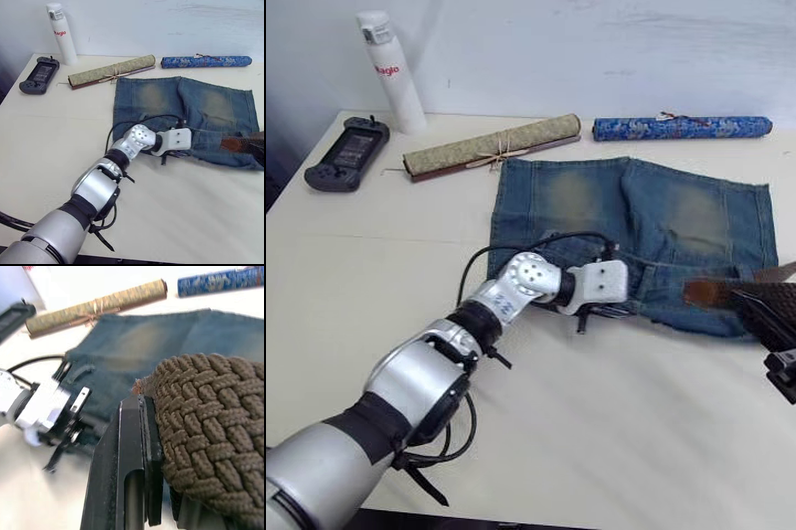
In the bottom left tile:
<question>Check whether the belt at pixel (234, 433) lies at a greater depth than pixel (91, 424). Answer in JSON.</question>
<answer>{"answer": false}</answer>
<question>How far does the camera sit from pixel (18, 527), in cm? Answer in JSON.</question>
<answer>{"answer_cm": 27.9}</answer>
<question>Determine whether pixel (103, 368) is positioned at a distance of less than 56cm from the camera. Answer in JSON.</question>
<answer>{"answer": true}</answer>
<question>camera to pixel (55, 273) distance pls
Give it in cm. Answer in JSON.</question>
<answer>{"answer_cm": 73.0}</answer>
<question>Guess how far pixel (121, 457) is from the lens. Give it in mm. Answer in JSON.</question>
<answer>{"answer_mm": 62}</answer>
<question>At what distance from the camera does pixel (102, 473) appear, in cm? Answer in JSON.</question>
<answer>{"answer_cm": 6.1}</answer>
